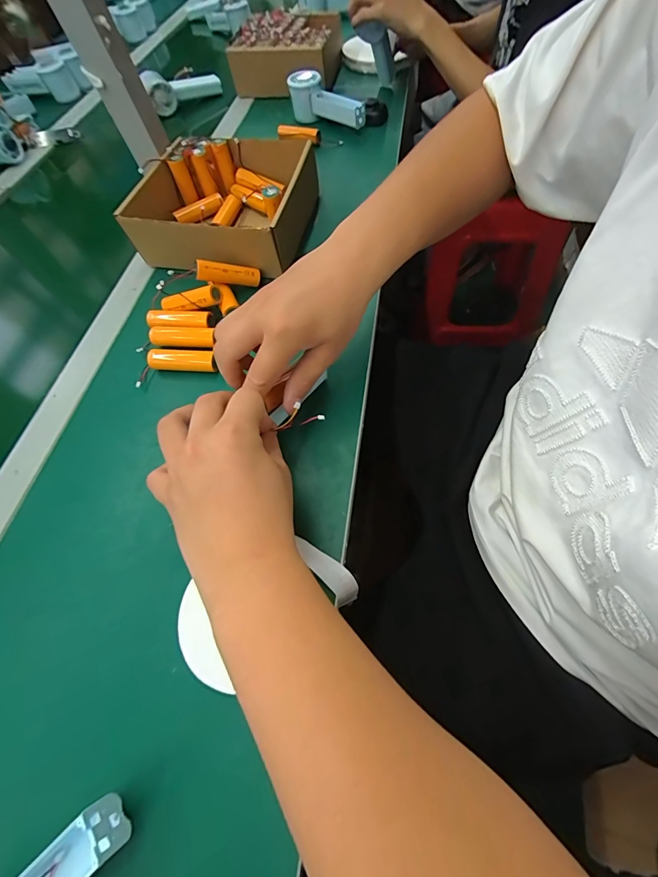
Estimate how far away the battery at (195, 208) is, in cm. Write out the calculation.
Endpoints: (176, 220), (223, 199)
Physical size ≈ 7.2 cm
Size in the image = sqrt((223 - 176)^2 + (220 - 199)^2) = 51 px
Focal length ≈ 370 px
Depth = focal length * physical size / size in the image = 370 * 7.2 / 51 = 52.2 cm
